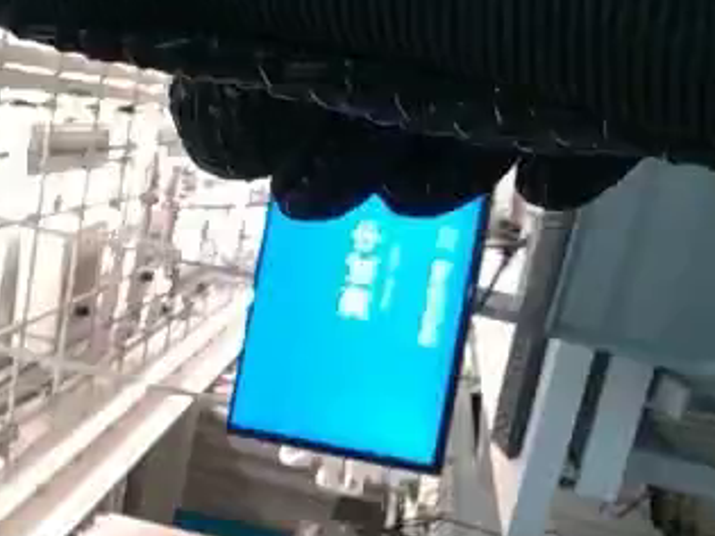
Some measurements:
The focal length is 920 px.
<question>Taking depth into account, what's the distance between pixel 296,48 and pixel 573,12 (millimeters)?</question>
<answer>about 21 millimeters</answer>
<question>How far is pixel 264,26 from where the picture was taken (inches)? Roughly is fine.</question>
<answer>about 3 inches</answer>
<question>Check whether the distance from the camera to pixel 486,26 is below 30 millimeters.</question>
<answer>no</answer>
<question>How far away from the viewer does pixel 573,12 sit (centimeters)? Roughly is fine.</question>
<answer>about 6 centimeters</answer>
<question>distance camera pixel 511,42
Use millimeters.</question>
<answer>about 65 millimeters</answer>
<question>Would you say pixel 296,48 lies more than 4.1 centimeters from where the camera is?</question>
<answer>yes</answer>
